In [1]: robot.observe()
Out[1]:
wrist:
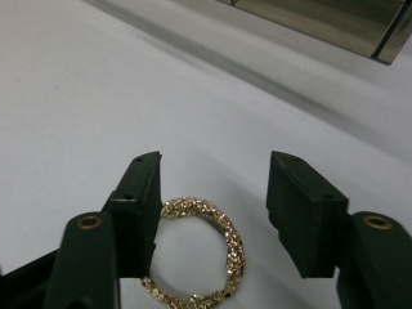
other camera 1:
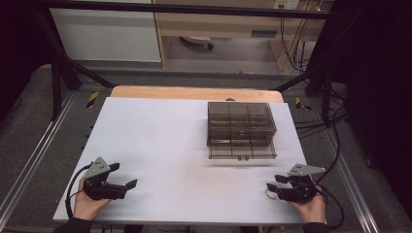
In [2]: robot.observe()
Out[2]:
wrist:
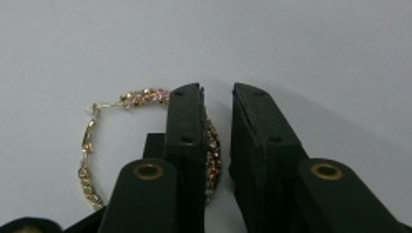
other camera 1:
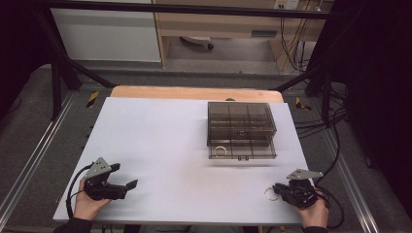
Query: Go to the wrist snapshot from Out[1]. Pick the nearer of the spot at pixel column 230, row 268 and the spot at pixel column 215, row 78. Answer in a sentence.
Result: Between the spot at pixel column 230, row 268 and the spot at pixel column 215, row 78, the one closer to the camera is the spot at pixel column 230, row 268.
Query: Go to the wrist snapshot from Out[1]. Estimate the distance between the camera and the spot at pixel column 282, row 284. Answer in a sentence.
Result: From the lens, the spot at pixel column 282, row 284 is about 116 millimeters away.
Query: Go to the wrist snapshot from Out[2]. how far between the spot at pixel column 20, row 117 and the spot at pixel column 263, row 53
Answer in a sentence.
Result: The straight-line distance between the spot at pixel column 20, row 117 and the spot at pixel column 263, row 53 is 87 millimeters.
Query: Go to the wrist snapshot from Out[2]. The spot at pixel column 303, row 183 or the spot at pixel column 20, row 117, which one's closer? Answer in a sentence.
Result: Of the spot at pixel column 20, row 117 and the spot at pixel column 303, row 183, the shallower in depth is the spot at pixel column 303, row 183.
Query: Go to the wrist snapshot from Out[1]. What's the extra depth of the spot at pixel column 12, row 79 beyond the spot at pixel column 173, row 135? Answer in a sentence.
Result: The distance from the camera to the spot at pixel column 12, row 79 exceeds that to the spot at pixel column 173, row 135 by 29 millimeters.
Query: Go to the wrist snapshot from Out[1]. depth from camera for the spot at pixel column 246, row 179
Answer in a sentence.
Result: The camera is separated from the spot at pixel column 246, row 179 by 138 millimeters.
